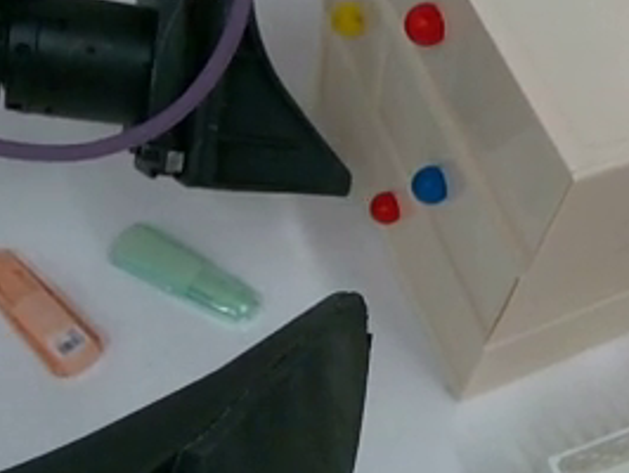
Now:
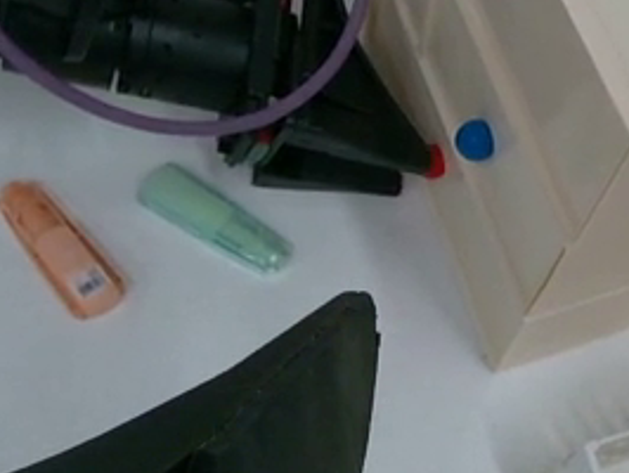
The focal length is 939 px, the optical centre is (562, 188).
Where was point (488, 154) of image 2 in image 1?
[442, 198]
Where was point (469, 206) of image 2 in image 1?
[426, 247]
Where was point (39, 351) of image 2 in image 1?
[22, 411]
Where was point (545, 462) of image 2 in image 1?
out of view
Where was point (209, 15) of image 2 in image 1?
moved
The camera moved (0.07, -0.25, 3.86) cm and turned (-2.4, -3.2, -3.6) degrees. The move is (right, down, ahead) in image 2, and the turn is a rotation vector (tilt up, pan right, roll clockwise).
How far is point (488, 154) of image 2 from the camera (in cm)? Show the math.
In image 1: (442, 198)
Lens distortion: small
With the camera's turn undone = (442, 198) rotated by (2.4, 3.2, 3.6) degrees = (496, 153)
Parallax in x = 496 - 488 = 8 px, too small to triangulate
Depth ~ 42.3 cm
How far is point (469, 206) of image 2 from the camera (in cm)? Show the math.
In image 1: (426, 247)
Lens distortion: small
With the camera's turn undone = (426, 247) rotated by (2.4, 3.2, 3.6) degrees = (477, 200)
Parallax in x = 477 - 469 = 8 px, too small to triangulate
Depth ~ 47.2 cm
